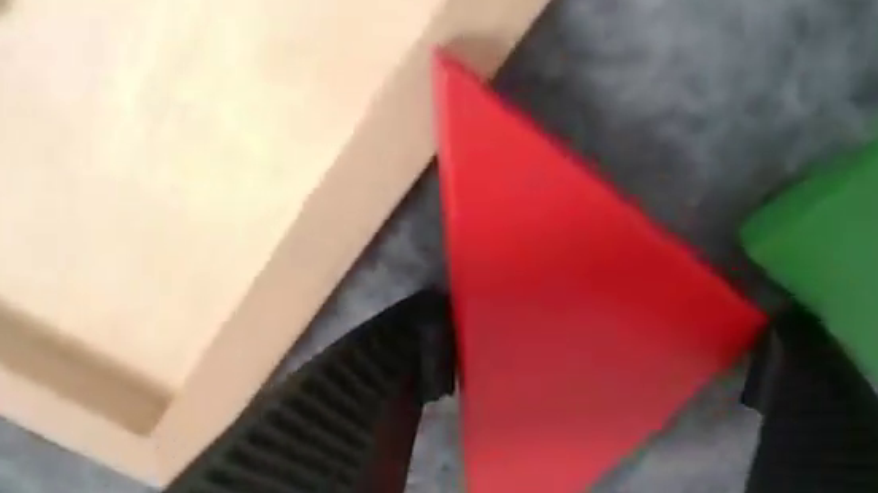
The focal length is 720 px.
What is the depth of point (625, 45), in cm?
10.1
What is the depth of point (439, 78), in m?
0.085
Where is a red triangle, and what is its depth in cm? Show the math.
Position in the image: (594, 325)
Opposite edges: (455, 313), (731, 290)
Size in the image = √((731 − 455)² + (313 − 290)²) = 277 px
Real size ≈ 4.1 cm
Depth = focal length × real size ÷ size in the image = 720 × 4.1 ÷ 277 = 10.7 cm
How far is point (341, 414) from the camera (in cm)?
9.3
